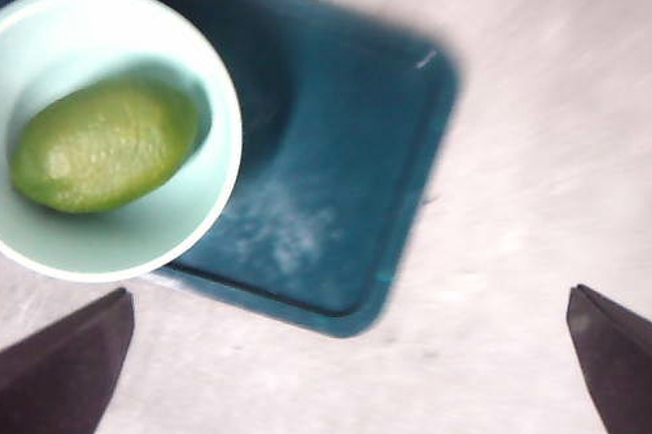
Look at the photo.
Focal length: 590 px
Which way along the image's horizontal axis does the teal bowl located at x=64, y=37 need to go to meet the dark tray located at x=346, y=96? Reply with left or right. right
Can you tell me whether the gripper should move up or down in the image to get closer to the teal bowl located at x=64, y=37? up
